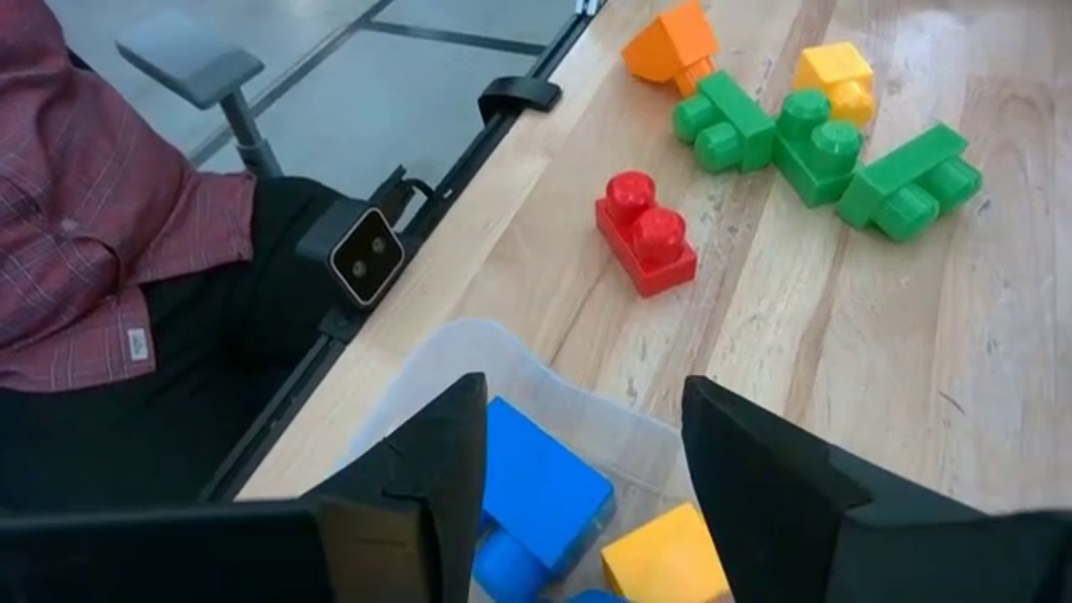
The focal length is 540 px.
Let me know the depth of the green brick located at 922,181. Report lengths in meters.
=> 0.281 meters
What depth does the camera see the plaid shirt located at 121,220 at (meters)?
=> 0.542 meters
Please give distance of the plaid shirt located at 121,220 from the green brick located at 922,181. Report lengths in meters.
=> 0.677 meters
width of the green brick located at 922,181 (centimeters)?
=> 4.1 centimeters
